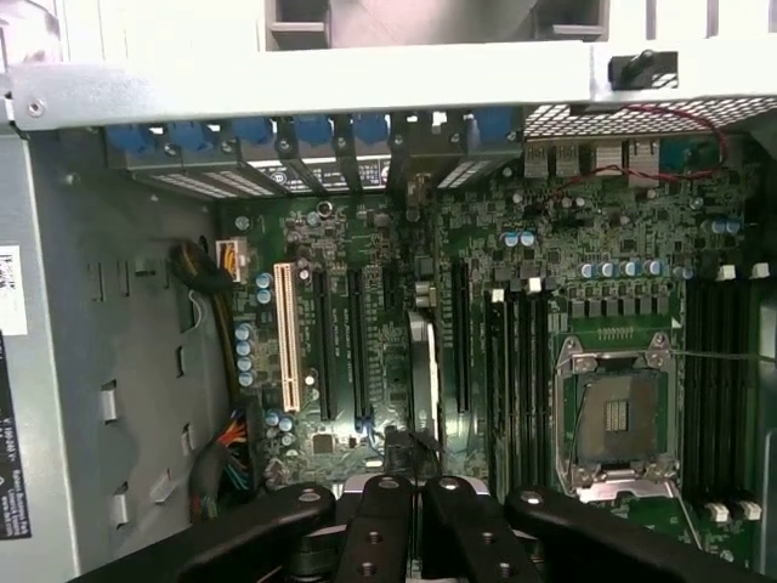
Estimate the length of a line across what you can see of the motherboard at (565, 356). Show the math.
True size ≈ 31.0 cm
Edges: (235, 347), (746, 361)
Size in the image = √((746 - 235)² + (361 - 347)²) = 511 px
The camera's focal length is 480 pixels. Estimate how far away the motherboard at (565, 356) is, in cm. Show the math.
Distance from the camera = focal length × true size / size in the image = 480 × 31.0 / 511 = 29.1 cm
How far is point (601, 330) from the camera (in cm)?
29.1
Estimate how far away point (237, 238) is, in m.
0.280
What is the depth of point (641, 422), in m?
0.294
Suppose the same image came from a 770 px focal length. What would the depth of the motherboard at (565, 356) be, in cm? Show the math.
Distance from the camera = focal length × true size / size in the image = 770 × 31.0 / 511 = 46.7 cm
